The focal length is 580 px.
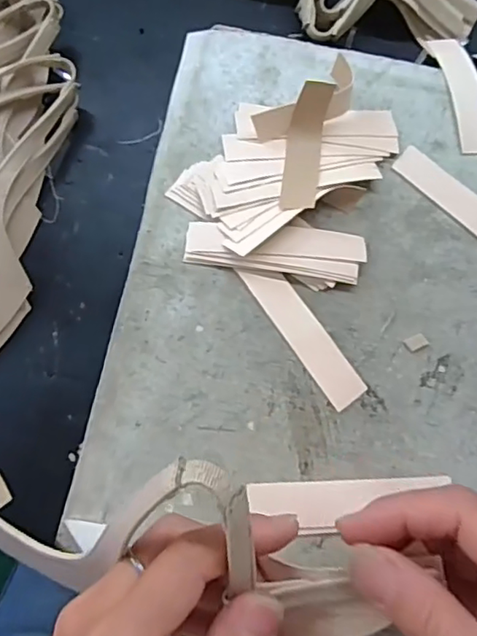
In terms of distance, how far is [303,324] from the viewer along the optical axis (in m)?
0.30

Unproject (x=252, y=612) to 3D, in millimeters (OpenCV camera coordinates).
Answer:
(3, 96, 211)

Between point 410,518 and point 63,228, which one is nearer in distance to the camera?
point 410,518

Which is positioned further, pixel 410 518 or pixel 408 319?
pixel 408 319

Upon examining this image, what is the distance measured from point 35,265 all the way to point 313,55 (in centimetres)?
20.4

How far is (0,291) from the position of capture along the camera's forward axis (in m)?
0.30

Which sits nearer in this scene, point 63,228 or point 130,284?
point 130,284

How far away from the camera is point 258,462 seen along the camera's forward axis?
0.947 ft

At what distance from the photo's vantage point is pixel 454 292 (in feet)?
1.02

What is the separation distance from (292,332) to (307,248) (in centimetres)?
4.4

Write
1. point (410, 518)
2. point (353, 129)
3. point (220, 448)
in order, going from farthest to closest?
point (353, 129), point (220, 448), point (410, 518)

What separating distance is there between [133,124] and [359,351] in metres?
0.19

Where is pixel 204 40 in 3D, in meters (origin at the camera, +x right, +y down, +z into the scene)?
(-0.020, -0.168, 0.330)

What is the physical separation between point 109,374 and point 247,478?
82mm

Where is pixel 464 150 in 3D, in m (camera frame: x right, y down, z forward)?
(0.124, -0.094, 0.324)

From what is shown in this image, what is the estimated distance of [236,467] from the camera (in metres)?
0.29

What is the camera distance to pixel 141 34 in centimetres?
36.0

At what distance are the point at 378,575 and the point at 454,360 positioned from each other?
0.13 metres

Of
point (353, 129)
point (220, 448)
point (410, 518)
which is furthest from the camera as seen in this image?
point (353, 129)

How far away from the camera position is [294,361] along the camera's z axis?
0.978 ft

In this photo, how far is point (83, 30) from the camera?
0.36m

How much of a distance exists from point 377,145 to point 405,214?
0.136 ft

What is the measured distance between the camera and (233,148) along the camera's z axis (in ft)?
1.03
